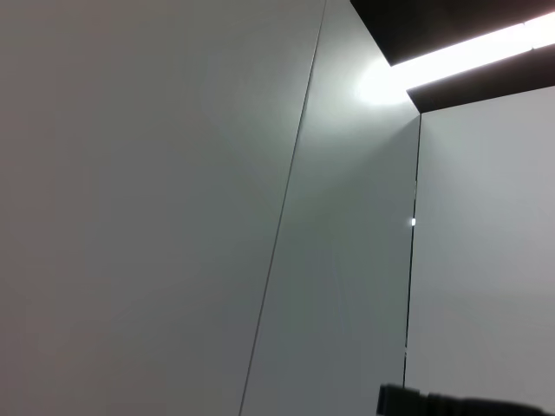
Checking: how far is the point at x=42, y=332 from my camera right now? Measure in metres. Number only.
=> 0.402
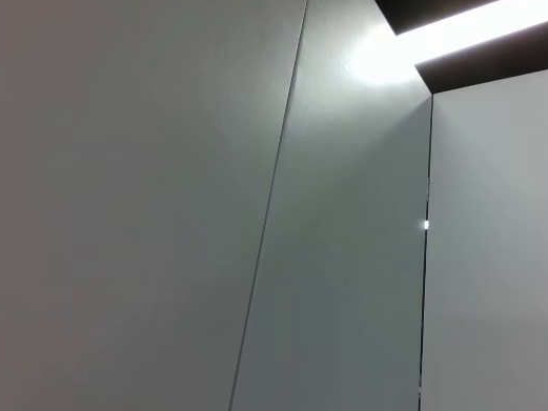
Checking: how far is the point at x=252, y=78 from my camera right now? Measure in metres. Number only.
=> 0.661
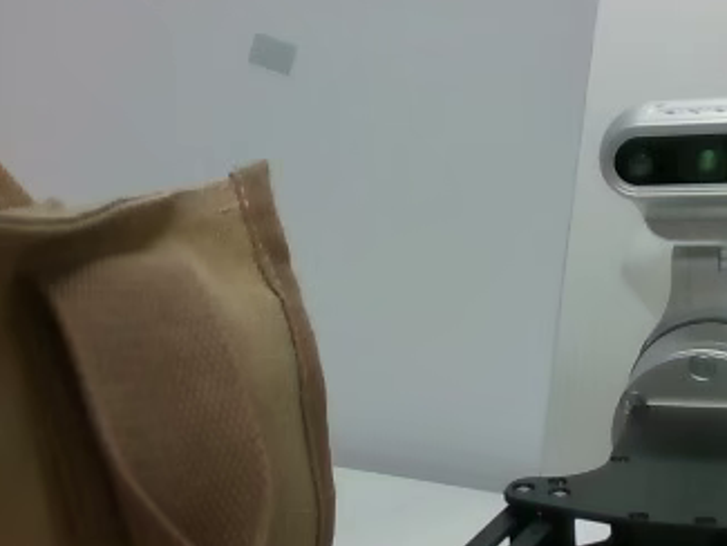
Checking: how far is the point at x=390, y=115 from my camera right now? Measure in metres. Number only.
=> 0.932
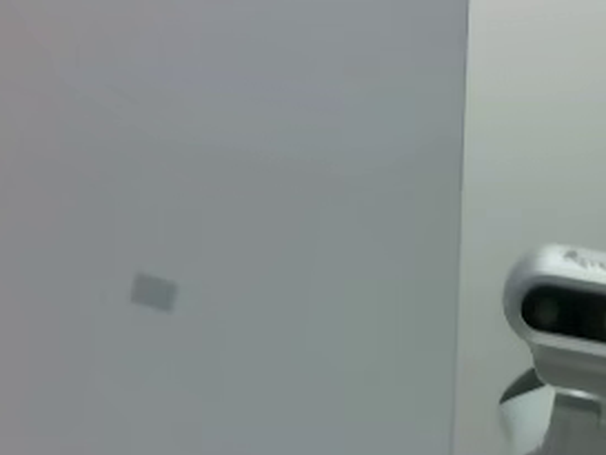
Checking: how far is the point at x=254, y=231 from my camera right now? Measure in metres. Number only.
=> 0.946
